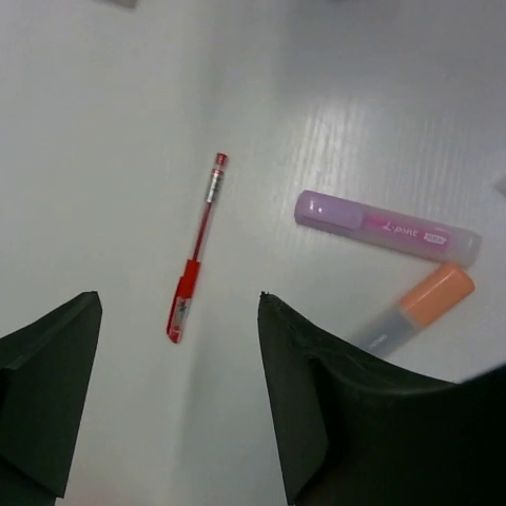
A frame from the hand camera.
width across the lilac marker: 2 centimetres
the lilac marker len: 12 centimetres
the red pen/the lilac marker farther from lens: The red pen
